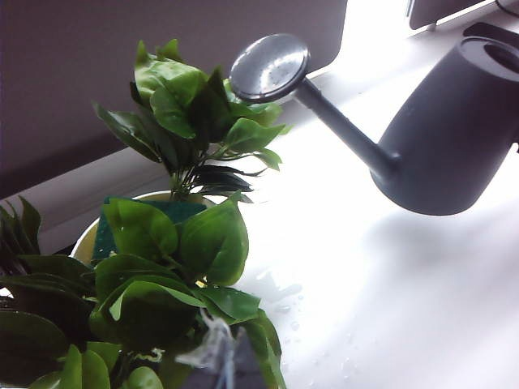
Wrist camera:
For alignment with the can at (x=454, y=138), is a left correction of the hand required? Nope.
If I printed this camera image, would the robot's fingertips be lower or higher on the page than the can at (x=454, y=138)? Lower.
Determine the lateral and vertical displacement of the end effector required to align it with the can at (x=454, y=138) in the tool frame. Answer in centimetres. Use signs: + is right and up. [19.4, -4.9]
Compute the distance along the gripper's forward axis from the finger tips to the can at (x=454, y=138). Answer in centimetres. 28.8
